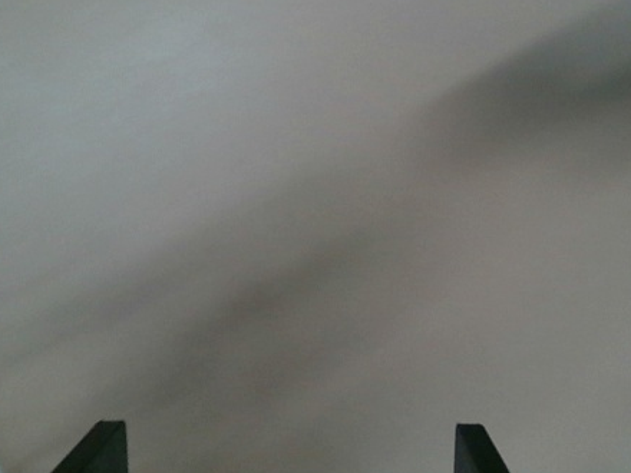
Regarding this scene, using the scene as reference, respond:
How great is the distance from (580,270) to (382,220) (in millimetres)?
213

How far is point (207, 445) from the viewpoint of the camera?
480 millimetres

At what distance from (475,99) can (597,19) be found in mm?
142

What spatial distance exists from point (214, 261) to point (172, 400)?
12.2 cm

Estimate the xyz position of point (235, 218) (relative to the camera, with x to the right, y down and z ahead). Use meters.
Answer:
(-0.065, -0.015, 0.456)

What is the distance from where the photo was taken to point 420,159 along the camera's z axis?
483 mm

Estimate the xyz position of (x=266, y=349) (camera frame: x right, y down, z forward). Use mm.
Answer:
(-42, 96, 479)

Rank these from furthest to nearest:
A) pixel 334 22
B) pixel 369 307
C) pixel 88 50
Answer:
pixel 369 307
pixel 334 22
pixel 88 50

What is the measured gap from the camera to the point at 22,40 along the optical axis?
0.400 metres

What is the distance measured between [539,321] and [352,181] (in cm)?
23.6

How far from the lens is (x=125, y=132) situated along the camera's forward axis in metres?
0.426

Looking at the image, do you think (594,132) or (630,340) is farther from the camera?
(630,340)

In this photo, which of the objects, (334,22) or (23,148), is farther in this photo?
(334,22)

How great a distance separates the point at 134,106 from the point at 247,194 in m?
0.109

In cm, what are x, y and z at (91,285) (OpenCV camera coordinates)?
(-17.5, 3.8, 43.8)

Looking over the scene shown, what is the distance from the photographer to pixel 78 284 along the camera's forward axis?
17.17 inches

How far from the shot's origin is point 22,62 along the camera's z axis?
0.403m

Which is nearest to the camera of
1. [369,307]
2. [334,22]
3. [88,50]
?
[88,50]

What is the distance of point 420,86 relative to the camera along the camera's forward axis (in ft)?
1.548

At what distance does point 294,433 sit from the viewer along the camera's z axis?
1.628ft

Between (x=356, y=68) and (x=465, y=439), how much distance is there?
0.370m

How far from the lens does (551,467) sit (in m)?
0.562

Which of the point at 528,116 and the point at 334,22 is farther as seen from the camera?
the point at 528,116
